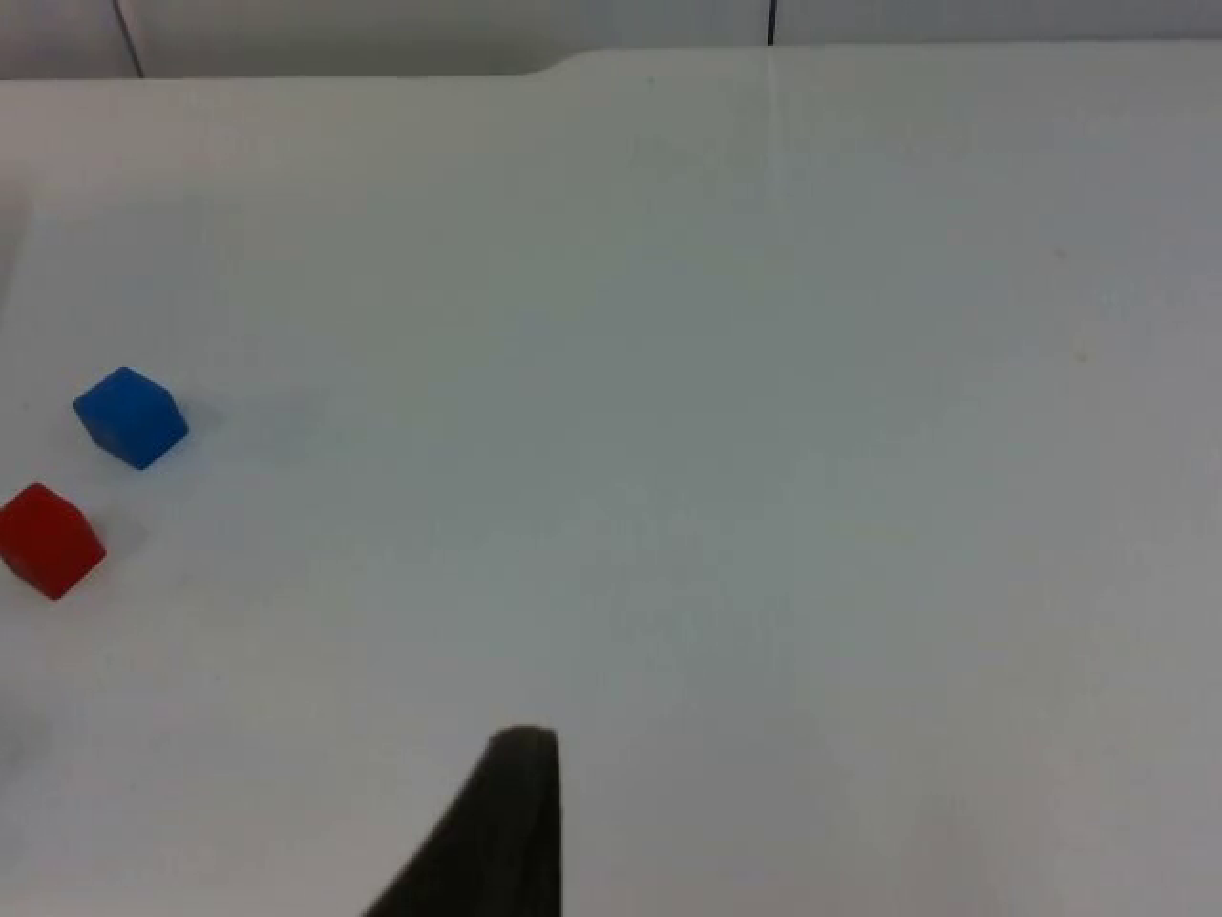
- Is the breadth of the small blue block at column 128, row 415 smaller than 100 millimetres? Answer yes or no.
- Yes
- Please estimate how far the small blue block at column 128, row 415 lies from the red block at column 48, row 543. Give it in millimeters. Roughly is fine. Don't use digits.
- Sixty-seven millimetres
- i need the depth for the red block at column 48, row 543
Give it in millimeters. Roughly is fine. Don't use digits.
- Four hundred sixty-one millimetres
